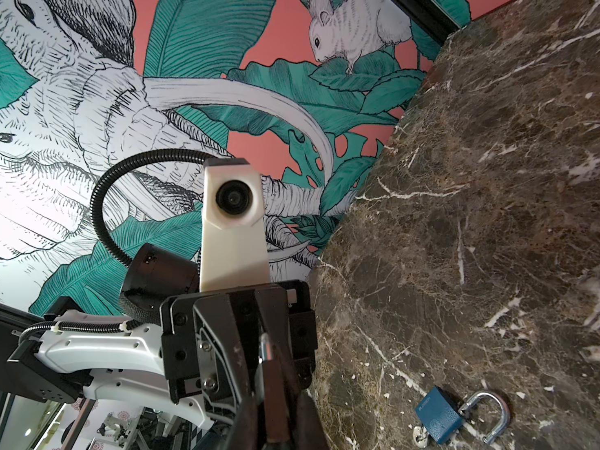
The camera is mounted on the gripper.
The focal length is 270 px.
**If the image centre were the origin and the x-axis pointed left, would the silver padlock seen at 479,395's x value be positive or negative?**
negative

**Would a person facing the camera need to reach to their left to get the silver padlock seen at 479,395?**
yes

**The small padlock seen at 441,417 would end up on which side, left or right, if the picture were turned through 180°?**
left

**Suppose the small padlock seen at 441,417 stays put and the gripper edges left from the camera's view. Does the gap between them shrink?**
no

